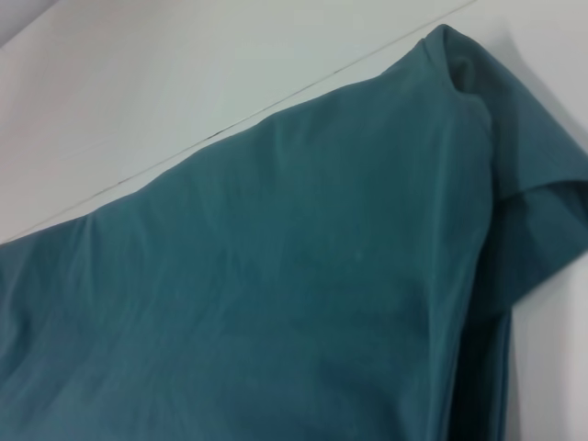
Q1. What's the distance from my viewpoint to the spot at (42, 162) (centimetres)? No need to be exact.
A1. 64

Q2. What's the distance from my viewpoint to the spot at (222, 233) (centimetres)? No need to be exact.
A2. 35

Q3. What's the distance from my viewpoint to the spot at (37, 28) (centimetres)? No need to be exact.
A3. 102

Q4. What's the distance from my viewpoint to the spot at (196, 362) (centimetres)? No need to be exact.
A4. 31

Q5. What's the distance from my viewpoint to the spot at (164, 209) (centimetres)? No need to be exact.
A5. 39

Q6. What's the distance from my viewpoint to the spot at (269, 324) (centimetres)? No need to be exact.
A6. 29

